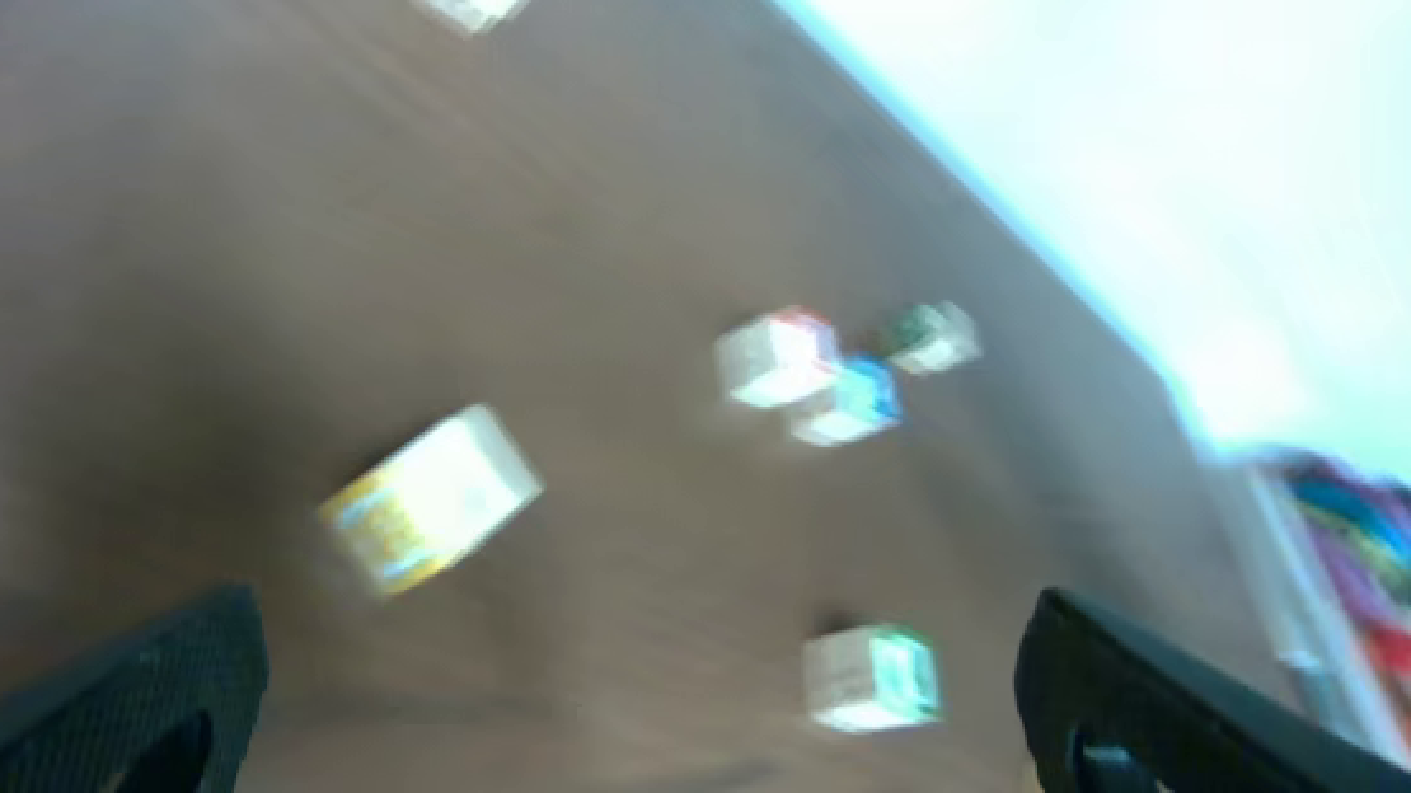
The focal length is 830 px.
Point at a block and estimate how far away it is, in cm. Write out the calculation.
Location: (868, 664)
Edges: (864, 626), (877, 730)
Apparent size = √((877 − 864)² + (730 − 626)²) = 105 px
Physical size ≈ 4.1 cm
Distance from the camera = focal length × physical size / apparent size = 830 × 4.1 / 105 = 32.4 cm
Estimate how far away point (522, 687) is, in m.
0.233
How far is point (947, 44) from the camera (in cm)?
66.7
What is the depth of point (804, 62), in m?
0.612
